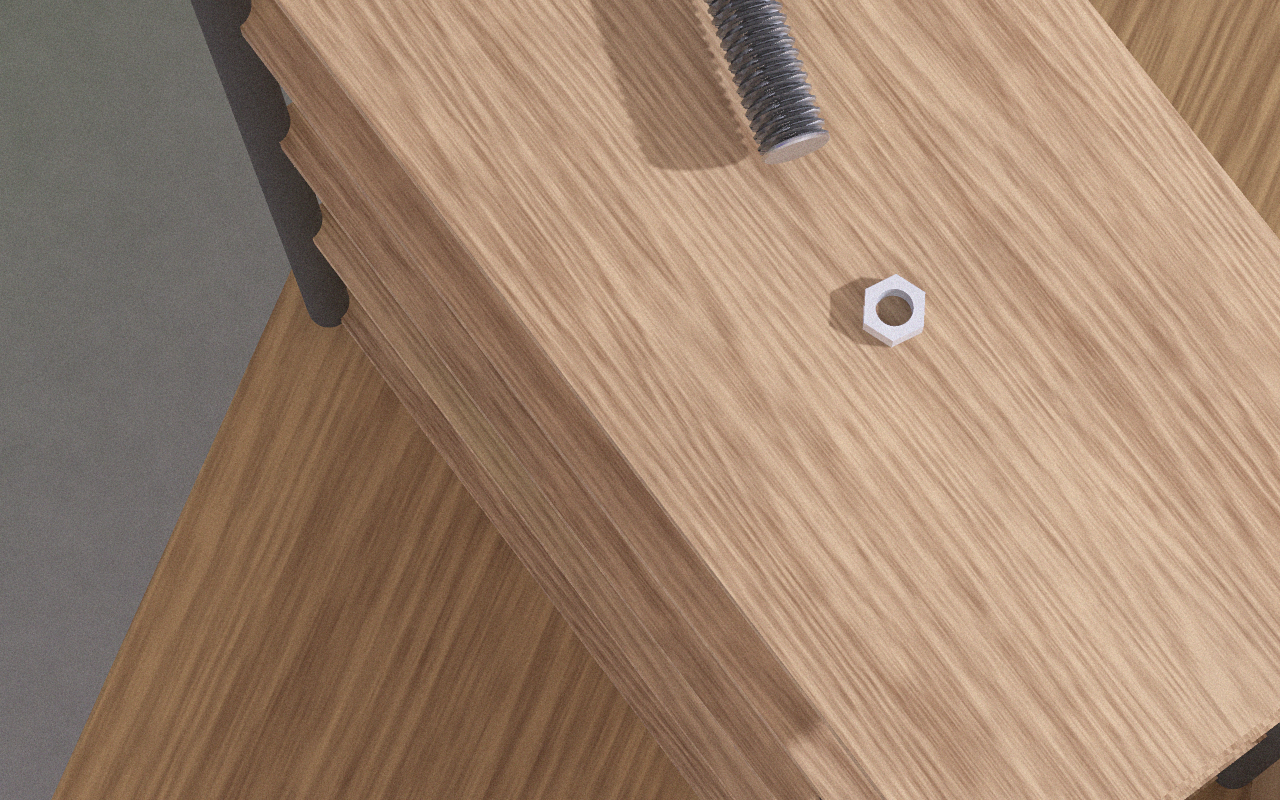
> Measure the spot at (803,287) to the nut at (899,290), straight line. Use cm. Leave out the unit.
2.7
> Is the spot at (51,128) more remote from the camera than the spot at (803,287)? Answer yes or no.
yes
> which is deeper the nut at (899,290) or the spot at (58,143)
spot at (58,143)
> Tell me how far into the scene the spot at (1058,44) sits, measured from the camera. Use cm. Leave out the unit.
118.2
> What distance is the spot at (1075,371) from the camera at (cm)? Leave out the unit.
116.5
> distance camera the spot at (805,58)
Use cm. Leave out the unit.
118.2
> From where this photo was taken, how far away is the spot at (1119,338) (cm)? Leave out the unit.
116.7
